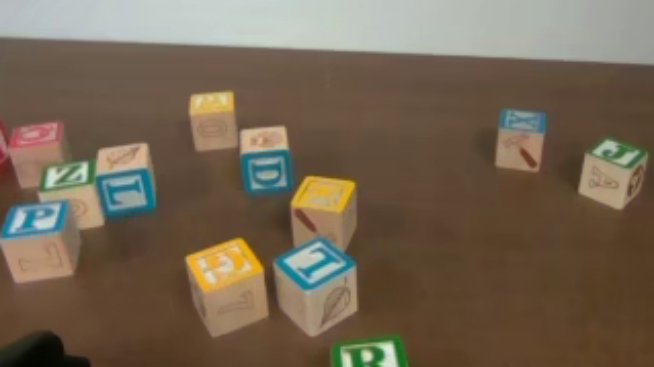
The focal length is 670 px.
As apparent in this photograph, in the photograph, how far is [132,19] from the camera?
660mm

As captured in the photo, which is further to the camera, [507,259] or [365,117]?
[365,117]

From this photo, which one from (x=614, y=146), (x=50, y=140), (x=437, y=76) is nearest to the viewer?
(x=614, y=146)

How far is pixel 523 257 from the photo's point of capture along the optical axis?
37.6cm

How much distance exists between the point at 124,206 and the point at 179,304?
0.095 meters

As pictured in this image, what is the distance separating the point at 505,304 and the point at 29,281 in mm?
258

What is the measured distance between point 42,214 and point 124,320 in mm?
79

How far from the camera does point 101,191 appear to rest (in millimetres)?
417

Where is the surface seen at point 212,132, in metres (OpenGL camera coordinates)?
(-0.081, 0.037, -0.486)

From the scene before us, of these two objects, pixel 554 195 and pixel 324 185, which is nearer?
pixel 324 185

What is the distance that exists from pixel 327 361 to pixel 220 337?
5.6cm

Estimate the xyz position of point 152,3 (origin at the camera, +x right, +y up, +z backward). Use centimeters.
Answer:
(-16.6, 17.4, -64.6)

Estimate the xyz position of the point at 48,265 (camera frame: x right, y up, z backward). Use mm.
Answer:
(-150, -44, -381)

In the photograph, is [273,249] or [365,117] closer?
[273,249]

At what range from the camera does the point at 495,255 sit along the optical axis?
1.243 ft

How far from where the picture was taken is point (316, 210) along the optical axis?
37.7 cm

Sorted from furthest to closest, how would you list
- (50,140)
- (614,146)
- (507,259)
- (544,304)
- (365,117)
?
(365,117)
(50,140)
(614,146)
(507,259)
(544,304)

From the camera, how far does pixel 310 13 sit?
0.622 metres

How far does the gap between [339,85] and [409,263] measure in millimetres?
240

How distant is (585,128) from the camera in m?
0.496

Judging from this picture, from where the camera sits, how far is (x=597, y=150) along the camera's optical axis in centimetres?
41.2

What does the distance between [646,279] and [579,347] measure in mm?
70

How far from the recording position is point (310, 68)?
608 mm
